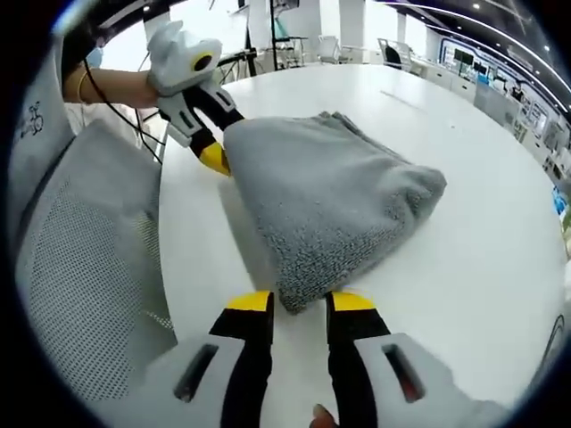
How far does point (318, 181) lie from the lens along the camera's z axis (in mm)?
153

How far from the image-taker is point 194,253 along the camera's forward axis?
0.535 feet

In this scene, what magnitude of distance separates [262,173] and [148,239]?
165 millimetres

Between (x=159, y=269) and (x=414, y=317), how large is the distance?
9.52 inches

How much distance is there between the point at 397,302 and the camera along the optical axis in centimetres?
12.1

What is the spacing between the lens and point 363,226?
0.395 feet

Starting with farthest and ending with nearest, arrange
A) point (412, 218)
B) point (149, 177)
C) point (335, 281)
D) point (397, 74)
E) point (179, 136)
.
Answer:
1. point (397, 74)
2. point (149, 177)
3. point (179, 136)
4. point (412, 218)
5. point (335, 281)

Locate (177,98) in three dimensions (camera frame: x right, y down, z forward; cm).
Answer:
(-13.7, -12.9, 16.1)

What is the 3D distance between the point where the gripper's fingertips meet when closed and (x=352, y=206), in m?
0.065

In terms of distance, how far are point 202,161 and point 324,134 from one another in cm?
14.1

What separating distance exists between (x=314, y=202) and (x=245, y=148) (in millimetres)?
91

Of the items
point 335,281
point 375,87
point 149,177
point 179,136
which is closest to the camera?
point 335,281

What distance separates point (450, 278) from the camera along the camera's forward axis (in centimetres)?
12.2

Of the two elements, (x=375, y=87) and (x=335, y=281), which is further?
(x=375, y=87)

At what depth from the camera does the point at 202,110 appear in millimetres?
204

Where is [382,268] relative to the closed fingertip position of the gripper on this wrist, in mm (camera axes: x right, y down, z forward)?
(62, -5, 13)

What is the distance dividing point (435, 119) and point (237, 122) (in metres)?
0.431

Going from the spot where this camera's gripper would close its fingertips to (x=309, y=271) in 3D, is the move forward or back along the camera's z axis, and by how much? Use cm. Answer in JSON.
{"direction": "back", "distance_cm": 2.0}

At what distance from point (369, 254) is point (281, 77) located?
68.3 cm

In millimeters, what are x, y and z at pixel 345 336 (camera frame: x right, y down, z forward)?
(20, 51, 61)

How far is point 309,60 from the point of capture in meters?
2.513

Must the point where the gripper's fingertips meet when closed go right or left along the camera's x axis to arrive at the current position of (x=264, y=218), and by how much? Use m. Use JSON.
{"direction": "left", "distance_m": 0.033}

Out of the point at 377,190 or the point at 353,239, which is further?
the point at 377,190

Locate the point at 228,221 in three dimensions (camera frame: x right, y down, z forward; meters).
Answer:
(-0.067, 0.013, 0.184)

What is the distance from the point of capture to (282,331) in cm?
11.8

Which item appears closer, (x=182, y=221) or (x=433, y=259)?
(x=433, y=259)

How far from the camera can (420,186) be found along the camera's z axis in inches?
5.03
